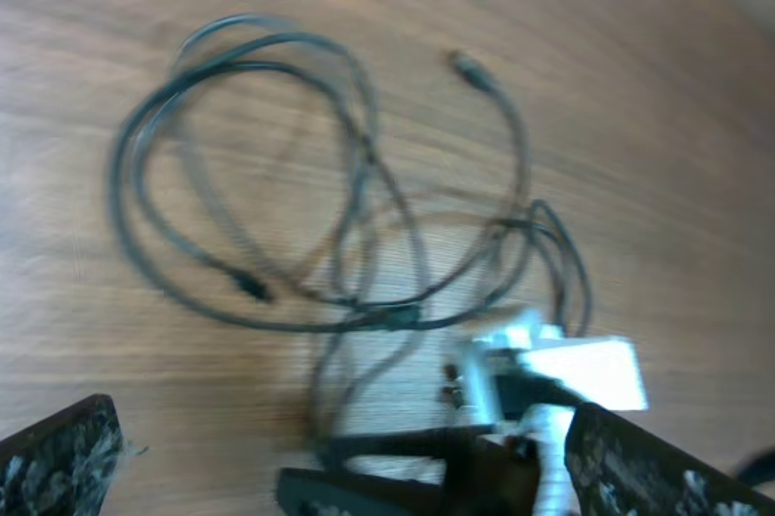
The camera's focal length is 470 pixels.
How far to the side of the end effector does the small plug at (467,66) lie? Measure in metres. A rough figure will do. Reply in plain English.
Best guess: 0.08 metres to the right.
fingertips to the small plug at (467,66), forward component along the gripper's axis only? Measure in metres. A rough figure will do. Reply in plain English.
Roughly 0.26 metres ahead of the tips.
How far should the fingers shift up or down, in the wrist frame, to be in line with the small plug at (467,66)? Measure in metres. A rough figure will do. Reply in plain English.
I'd say 0.05 metres up.
